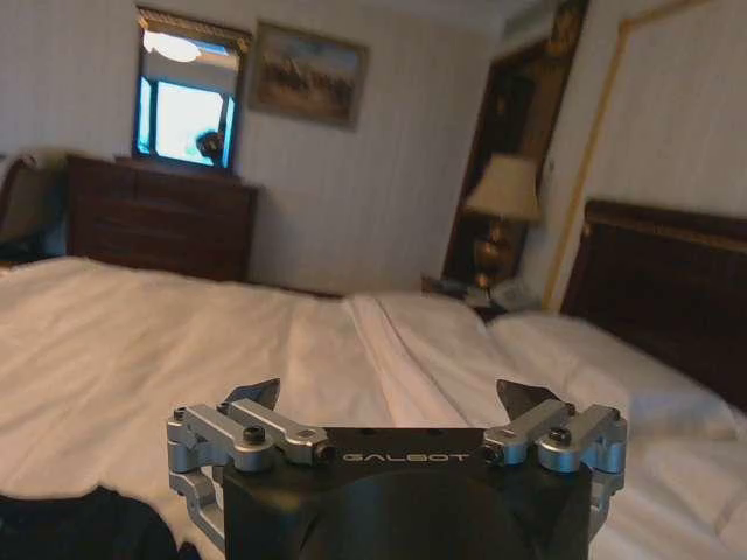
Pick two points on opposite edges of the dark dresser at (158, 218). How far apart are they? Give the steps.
Actual size ~ 114.7 cm
Opposite edges: (67, 204), (252, 233)
Size in pixels = sqrt((252 - 67)**2 + (233 - 204)**2) = 187 px
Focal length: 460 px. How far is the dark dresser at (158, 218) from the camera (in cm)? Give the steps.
Distance from the camera = focal length * actual size / size in pixels = 460 * 114.7 / 187 = 282.1 cm
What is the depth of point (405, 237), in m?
3.754
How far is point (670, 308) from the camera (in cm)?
157.7
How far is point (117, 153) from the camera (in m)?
3.241
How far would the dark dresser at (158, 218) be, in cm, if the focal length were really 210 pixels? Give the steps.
Distance from the camera = focal length * actual size / size in pixels = 210 * 114.7 / 187 = 128.8 cm
